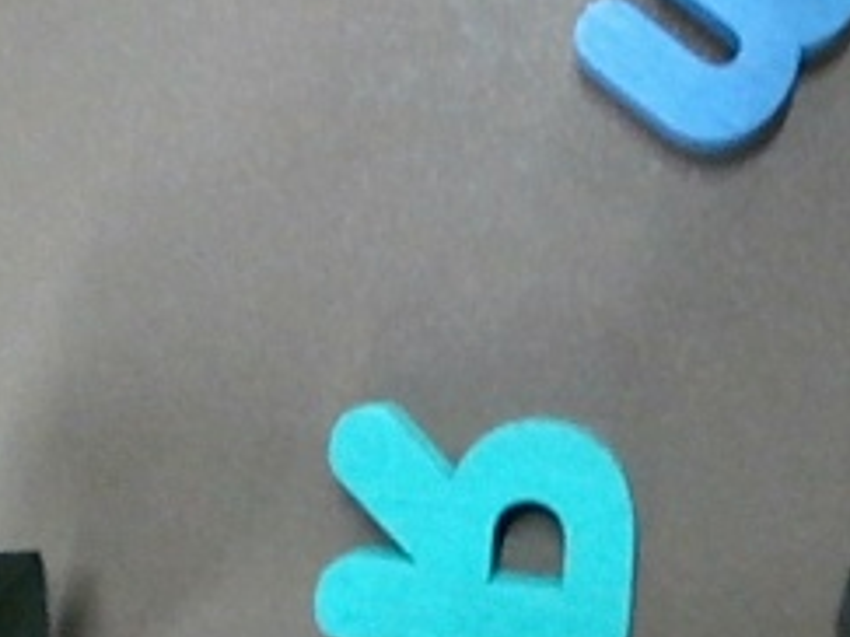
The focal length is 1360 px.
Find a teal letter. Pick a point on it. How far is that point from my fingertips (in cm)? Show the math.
Where the fingertips would meet: at (447, 633), depth ~ 16.4 cm
Teal letter: at (431, 593), depth ~ 14.5 cm
Forward = object depth - fingertip depth = 14.5 - 16.4 = -1.9 cm
Right of the fingertips ~ 0.0 cm
Down from the fingertips ~ -1.2 cm
Straight-line distance = sqrt(forward**2 + right**2 + down**2) = sqrt((-1.9)**2 + 0.0**2 + (-1.2)**2) = 2.2 cm
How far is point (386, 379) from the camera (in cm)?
15.6
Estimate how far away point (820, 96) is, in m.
0.159
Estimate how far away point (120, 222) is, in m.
0.161
